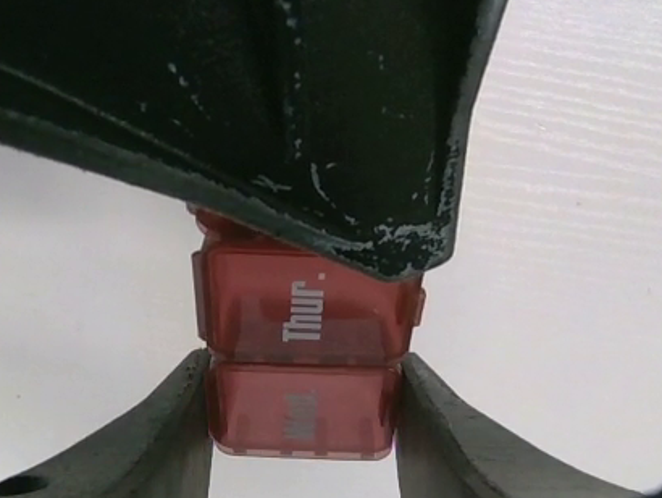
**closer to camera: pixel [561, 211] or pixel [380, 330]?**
Pixel [380, 330]

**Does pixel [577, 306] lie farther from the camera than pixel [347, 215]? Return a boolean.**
True

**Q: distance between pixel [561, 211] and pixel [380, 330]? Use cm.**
17.0cm

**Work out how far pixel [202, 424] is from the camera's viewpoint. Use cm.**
10.9cm

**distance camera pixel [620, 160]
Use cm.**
25.8cm

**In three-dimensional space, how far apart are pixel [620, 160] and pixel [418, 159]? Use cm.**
20.2cm

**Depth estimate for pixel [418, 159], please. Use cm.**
8.8cm

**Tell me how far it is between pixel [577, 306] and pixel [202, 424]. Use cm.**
21.4cm

